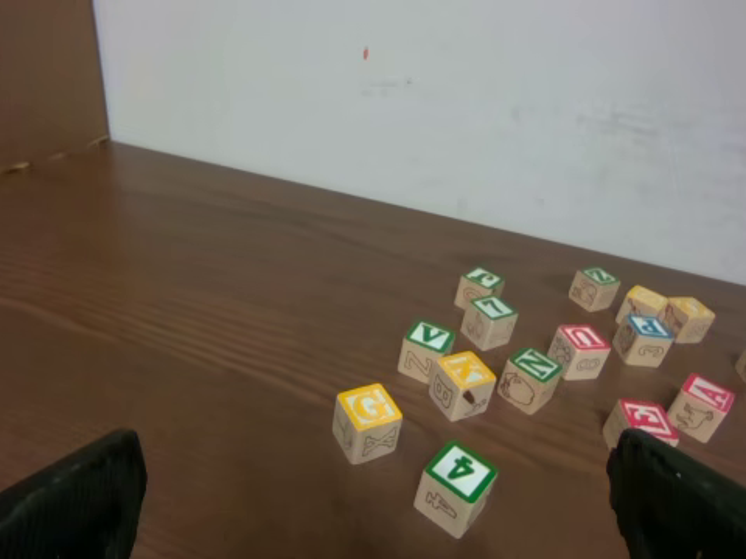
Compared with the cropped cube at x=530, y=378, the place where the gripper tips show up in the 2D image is lower.
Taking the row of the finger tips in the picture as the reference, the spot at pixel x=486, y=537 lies below it.
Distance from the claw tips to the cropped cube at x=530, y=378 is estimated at 0.26 meters.
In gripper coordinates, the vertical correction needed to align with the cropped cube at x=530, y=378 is 0.13 meters down.
